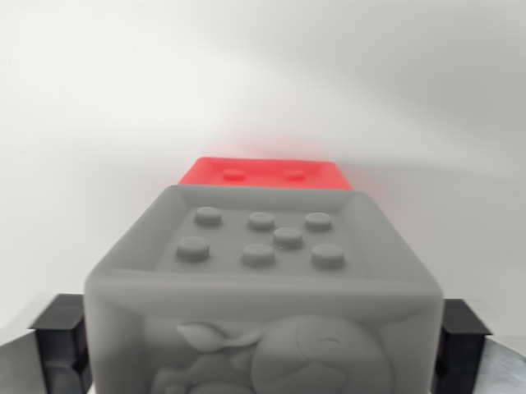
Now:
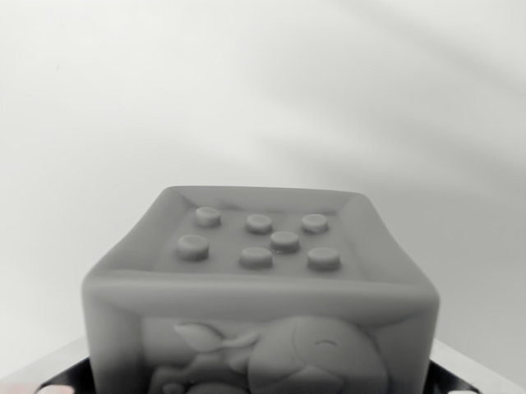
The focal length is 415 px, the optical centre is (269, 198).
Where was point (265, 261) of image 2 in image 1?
moved
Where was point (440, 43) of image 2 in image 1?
out of view
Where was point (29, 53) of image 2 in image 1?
out of view
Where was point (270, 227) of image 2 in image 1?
moved
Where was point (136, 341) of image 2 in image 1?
moved
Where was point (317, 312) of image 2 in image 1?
moved
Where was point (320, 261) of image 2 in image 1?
moved
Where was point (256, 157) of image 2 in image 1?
out of view
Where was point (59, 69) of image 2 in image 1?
out of view
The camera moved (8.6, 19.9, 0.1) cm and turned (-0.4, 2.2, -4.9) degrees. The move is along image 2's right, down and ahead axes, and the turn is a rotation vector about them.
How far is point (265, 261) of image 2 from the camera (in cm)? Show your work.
Same point in image 1: it moved, so can't triangulate
Depth by eye ≈ 7.6 cm
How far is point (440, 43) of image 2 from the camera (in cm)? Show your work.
Same point in image 1: out of view, so can't triangulate
Depth by eye ≈ 20.5 cm
